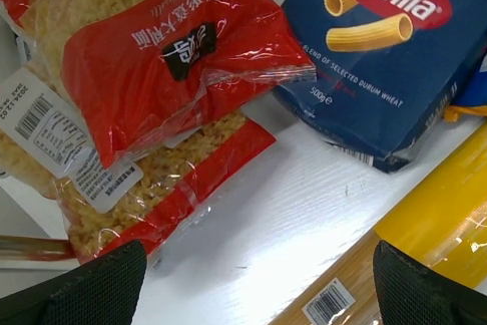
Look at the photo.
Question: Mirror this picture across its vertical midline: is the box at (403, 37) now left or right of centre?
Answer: Left

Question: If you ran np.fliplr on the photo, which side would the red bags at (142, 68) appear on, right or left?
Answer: Right

